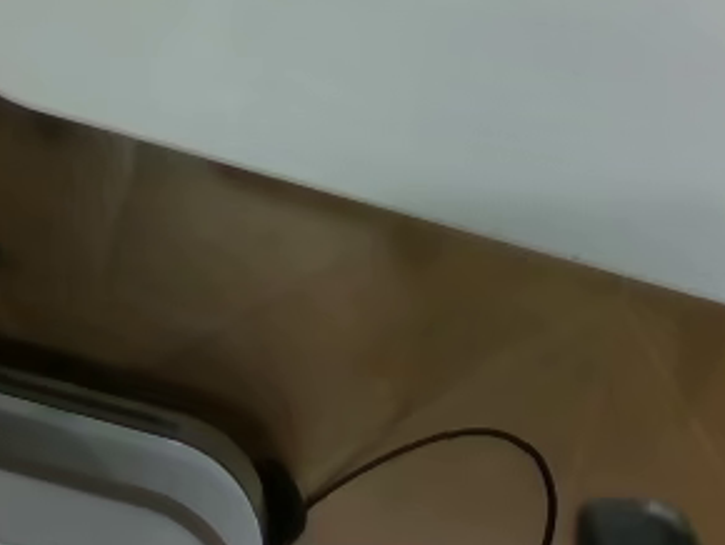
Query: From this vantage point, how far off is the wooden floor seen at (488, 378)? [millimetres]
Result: The camera is 1264 mm from the wooden floor seen at (488, 378).
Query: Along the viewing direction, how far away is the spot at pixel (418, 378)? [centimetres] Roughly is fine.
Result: Somewhere near 126 cm.
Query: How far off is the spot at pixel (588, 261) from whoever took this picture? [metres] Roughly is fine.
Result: Maybe 0.42 m.
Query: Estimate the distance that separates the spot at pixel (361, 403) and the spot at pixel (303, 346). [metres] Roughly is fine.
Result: Best guess: 0.07 m.
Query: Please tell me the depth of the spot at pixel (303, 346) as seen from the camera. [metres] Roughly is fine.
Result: Maybe 1.26 m.
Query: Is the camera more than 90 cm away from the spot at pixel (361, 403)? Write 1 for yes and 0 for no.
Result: 1
